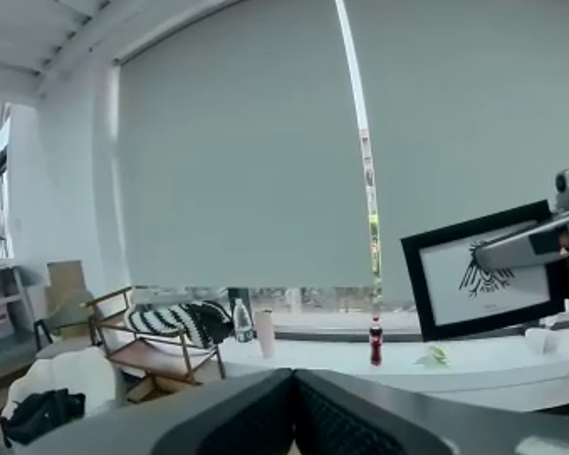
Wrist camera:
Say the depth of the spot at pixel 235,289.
Maybe 151.0 centimetres.
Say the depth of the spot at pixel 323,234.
Maybe 126.7 centimetres.
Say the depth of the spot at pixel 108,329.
Maybe 163.4 centimetres.
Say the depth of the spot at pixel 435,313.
Maybe 21.2 centimetres.
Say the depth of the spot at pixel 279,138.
Maybe 132.0 centimetres.
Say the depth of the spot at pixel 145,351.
Maybe 132.0 centimetres.
